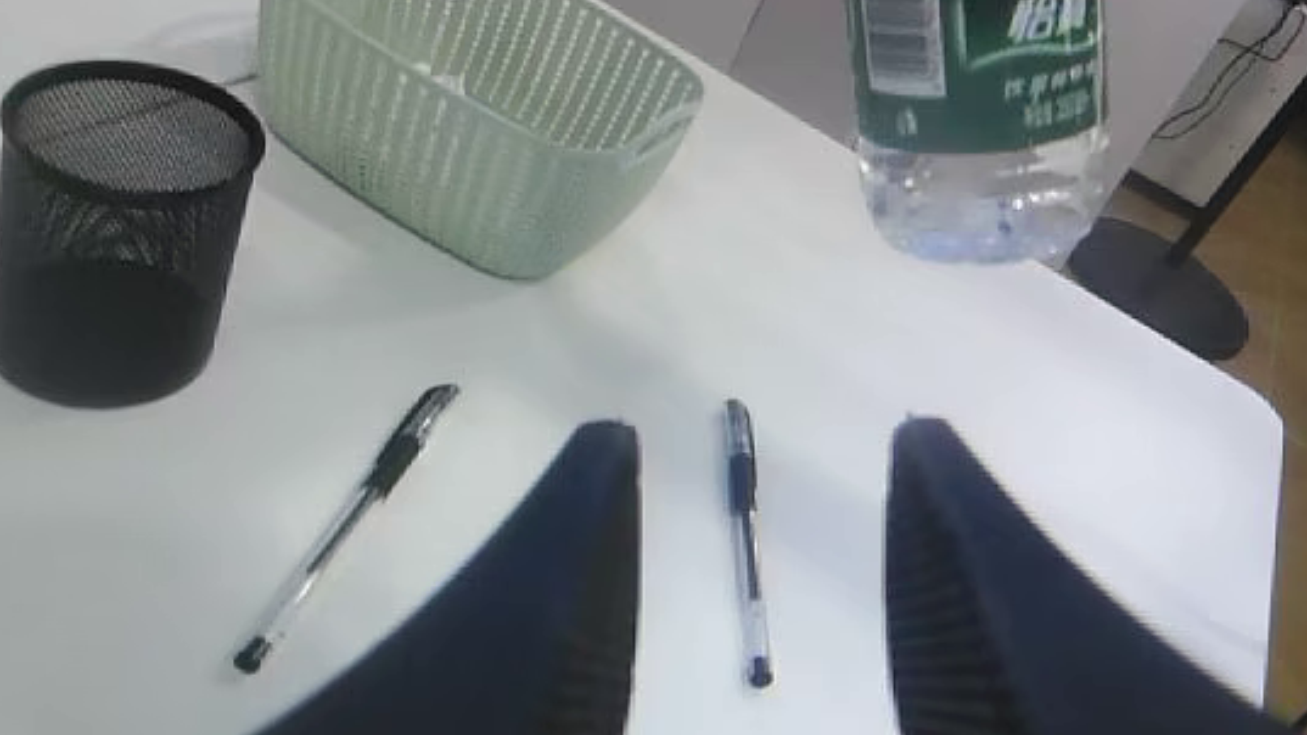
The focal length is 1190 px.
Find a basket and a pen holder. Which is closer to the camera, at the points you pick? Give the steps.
Basket: at (432, 23), depth: about 69.1 cm
Pen holder: at (127, 159), depth: about 44.0 cm
Compare the depths: 44.0 < 69.1
Closer: pen holder
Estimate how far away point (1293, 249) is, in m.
3.07
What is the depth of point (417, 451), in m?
0.47
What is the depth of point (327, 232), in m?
0.56
